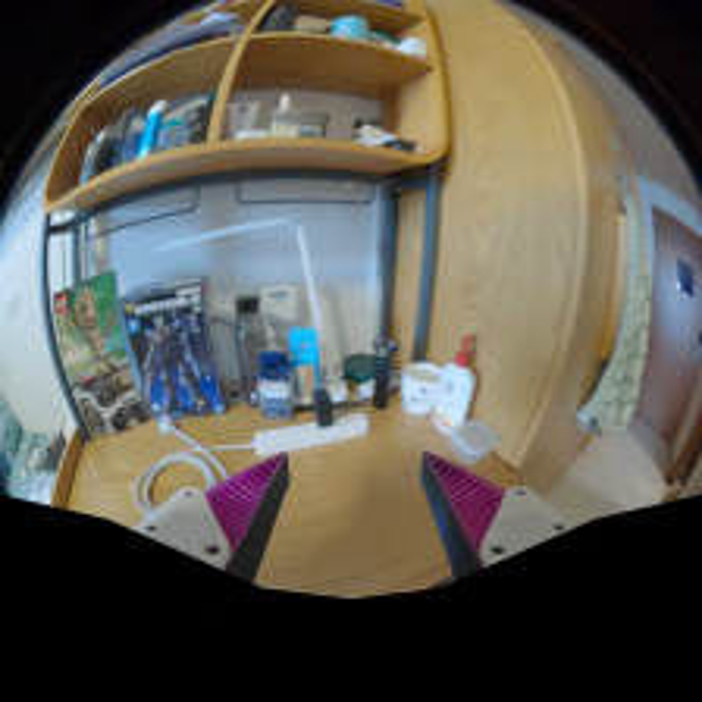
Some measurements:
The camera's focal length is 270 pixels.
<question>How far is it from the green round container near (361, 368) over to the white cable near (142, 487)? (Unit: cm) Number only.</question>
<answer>59.9</answer>
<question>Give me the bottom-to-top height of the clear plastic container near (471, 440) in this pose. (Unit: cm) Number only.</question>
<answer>4.0</answer>
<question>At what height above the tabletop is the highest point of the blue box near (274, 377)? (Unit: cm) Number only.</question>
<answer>13.7</answer>
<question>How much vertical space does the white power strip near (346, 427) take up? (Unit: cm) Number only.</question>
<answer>2.7</answer>
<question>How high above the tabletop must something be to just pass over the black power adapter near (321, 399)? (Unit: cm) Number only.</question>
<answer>9.3</answer>
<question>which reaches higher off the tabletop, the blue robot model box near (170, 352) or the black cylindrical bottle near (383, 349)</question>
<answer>blue robot model box</answer>
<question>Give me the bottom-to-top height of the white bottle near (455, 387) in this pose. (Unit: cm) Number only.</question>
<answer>15.0</answer>
